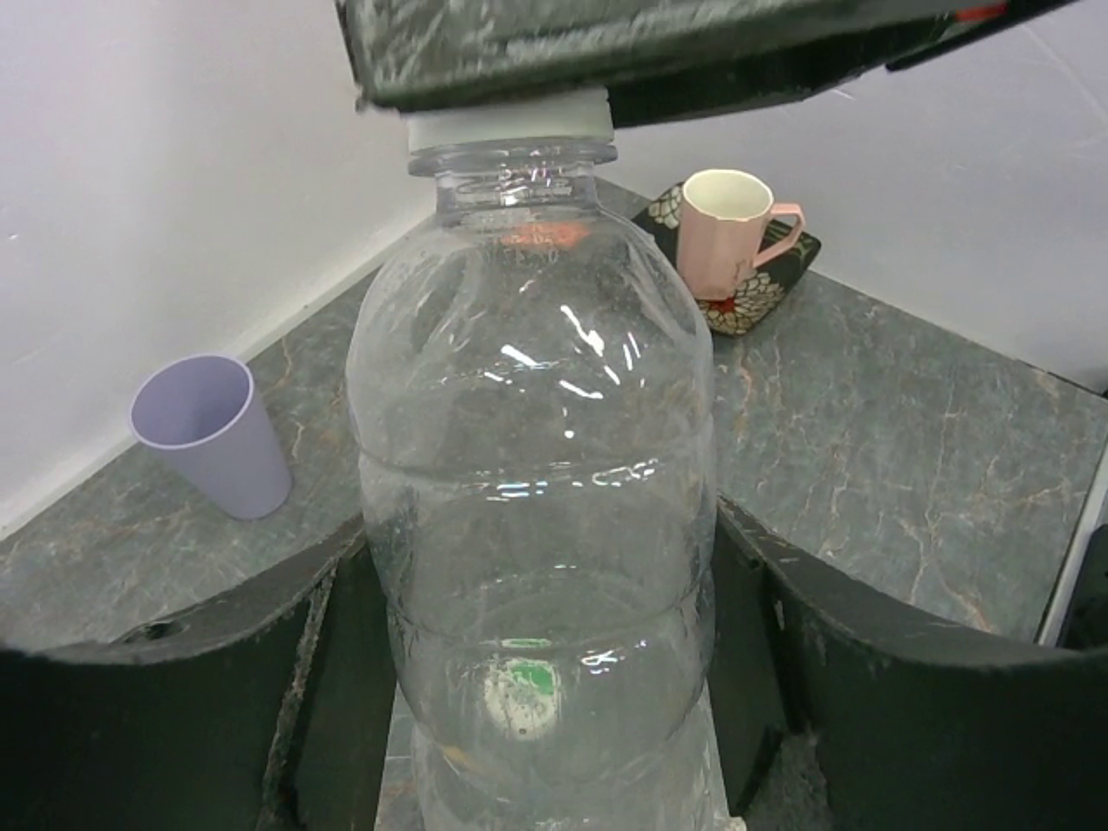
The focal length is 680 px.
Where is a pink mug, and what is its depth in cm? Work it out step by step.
Location: (727, 234)
Opposite edges: (687, 181), (757, 264)
Size in the image = sqrt((757 - 687)^2 + (264 - 181)^2) = 109 px
Actual size: about 10.9 cm
Depth = focal length * actual size / size in the image = 680 * 10.9 / 109 = 68.0 cm
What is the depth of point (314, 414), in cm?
63.4
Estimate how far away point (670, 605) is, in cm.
10.2
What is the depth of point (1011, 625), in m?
0.505
